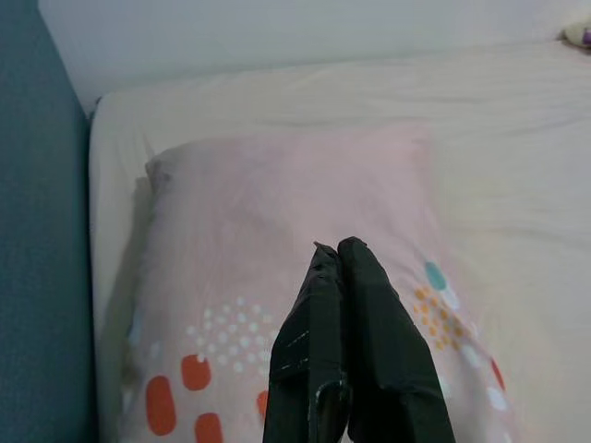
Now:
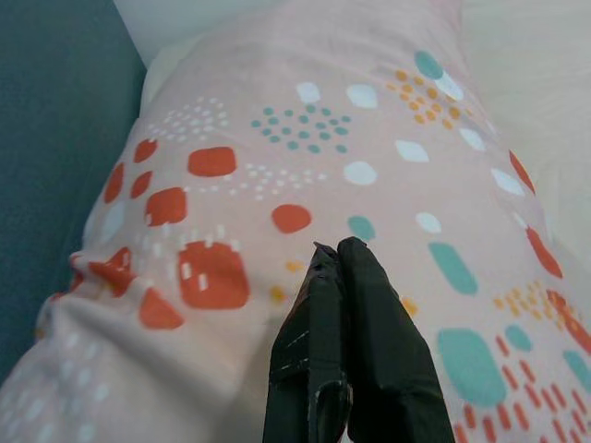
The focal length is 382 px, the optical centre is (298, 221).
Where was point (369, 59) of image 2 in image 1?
[394, 273]
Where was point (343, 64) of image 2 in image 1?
hidden
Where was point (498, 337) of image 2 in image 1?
out of view
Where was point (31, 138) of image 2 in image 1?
[15, 303]
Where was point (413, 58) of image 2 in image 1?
[425, 271]
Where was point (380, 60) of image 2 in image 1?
[403, 275]
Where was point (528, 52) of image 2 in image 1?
[461, 187]
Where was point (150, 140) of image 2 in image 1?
[201, 360]
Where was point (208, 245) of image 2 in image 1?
out of view
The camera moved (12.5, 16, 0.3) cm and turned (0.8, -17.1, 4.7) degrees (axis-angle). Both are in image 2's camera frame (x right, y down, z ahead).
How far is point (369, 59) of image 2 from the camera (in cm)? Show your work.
Same point in image 1: (394, 273)
Lens distortion: small
Corrected for the turn = (394, 273) rotated by (-0.8, 17.1, -4.7) degrees = (535, 272)
Parallax in y = 272 − 59 = 213 px
Pixels from centre = 272 − 221 = 51 px
Depth = (focal length × move down − pixels from centre × move ahead) / parallax = (382 × 16 − 51 × 0.3) / 213 = (6112 − 15.3) / 213 = 6096.7 / 213 = 28.6 cm
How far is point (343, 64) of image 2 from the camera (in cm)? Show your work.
Same point in image 1: hidden, so can't triangulate
Estimated depth ≈ 28.3 cm
